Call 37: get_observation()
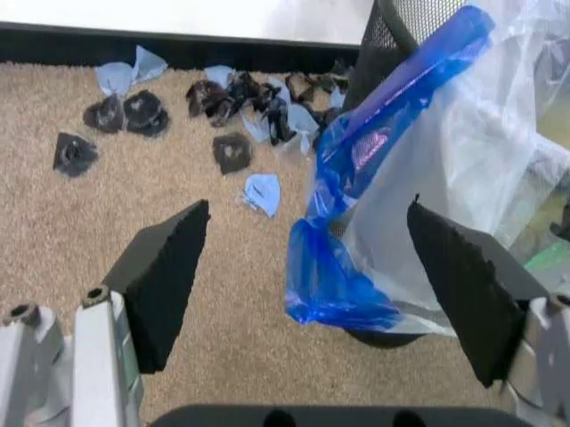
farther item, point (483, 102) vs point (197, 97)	point (197, 97)
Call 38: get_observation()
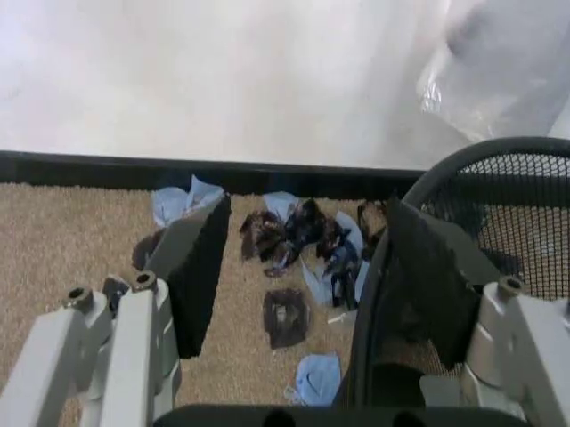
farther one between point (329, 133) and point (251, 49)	point (329, 133)
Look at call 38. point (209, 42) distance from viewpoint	30.3cm
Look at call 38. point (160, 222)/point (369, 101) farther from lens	point (160, 222)
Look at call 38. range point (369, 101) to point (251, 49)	15.1cm
